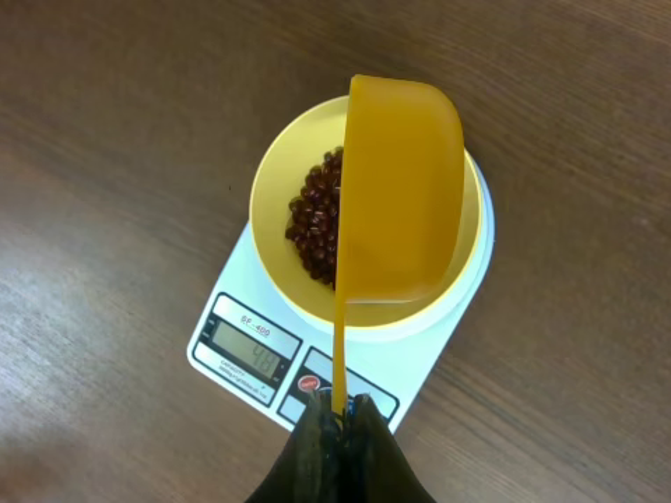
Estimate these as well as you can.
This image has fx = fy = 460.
> How do the spot at pixel (113, 479) and the spot at pixel (530, 383) compare, which is closer to the camera?
Options: the spot at pixel (530, 383) | the spot at pixel (113, 479)
the spot at pixel (530, 383)
> depth of the spot at pixel (66, 213)
Options: 22.5 cm | 37.1 cm | 60.9 cm | 100.1 cm
37.1 cm
> Camera-to-spot at pixel (582, 270) range?
Options: 28.4 cm | 15.2 cm | 52.8 cm
28.4 cm
> Estimate the true distance between the spot at pixel (243, 384) and the spot at pixel (66, 213).
Options: 20.5 cm | 71.8 cm | 31.2 cm | 47.3 cm
20.5 cm
